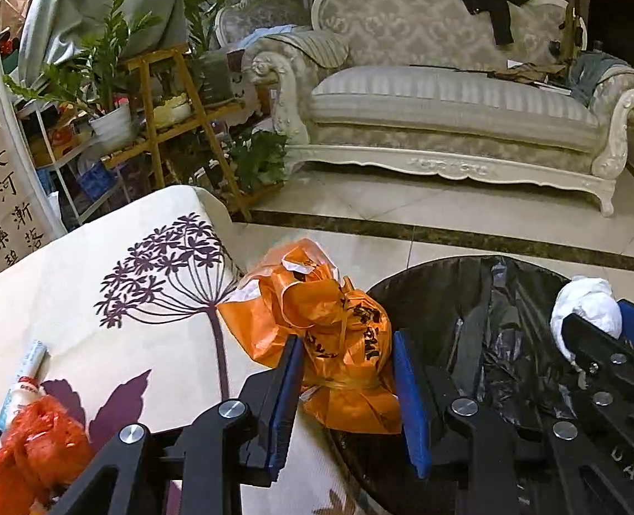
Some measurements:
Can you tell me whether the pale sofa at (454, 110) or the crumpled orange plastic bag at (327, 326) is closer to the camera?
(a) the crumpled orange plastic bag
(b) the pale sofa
(a)
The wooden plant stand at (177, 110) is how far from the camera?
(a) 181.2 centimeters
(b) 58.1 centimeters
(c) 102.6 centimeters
(c)
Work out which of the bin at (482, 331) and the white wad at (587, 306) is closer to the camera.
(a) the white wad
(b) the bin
(a)
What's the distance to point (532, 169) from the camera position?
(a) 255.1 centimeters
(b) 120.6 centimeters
(b)
